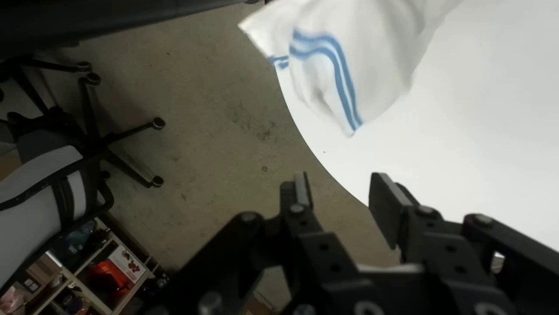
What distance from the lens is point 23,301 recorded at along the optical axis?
5.622ft

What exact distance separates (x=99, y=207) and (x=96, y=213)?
3.0cm

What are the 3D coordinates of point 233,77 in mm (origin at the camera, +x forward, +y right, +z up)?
(1501, -222, 381)

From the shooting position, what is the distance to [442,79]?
0.548 metres

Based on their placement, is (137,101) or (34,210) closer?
(34,210)

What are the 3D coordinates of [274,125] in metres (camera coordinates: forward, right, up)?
(1.562, -0.036, 0.162)

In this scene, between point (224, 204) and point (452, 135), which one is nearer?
point (452, 135)

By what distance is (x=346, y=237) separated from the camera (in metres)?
1.778

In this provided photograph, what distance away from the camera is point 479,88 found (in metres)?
0.529

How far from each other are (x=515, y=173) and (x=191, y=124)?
146.8 cm

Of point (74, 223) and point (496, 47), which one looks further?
point (74, 223)

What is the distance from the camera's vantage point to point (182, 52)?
152.1 cm

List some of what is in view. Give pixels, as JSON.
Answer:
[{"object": "cloth", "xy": [375, 57]}]

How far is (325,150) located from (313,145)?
0.027 meters

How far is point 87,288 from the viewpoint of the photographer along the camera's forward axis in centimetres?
179.2

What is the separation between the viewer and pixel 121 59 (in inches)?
65.08

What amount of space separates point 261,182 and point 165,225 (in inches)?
35.97

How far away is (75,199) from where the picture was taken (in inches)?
51.55
